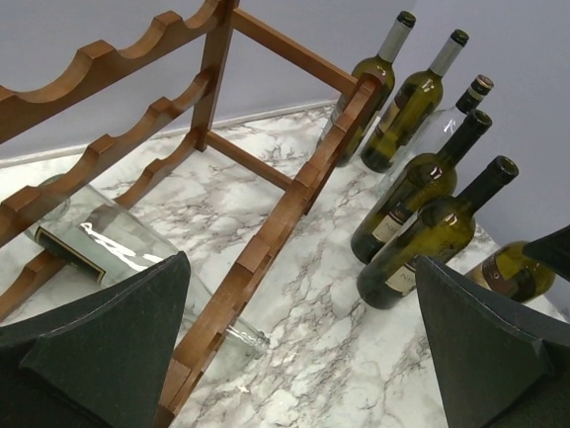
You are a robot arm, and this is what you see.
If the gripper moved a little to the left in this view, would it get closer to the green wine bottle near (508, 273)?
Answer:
no
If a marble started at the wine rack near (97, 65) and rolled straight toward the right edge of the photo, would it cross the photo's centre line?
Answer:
yes
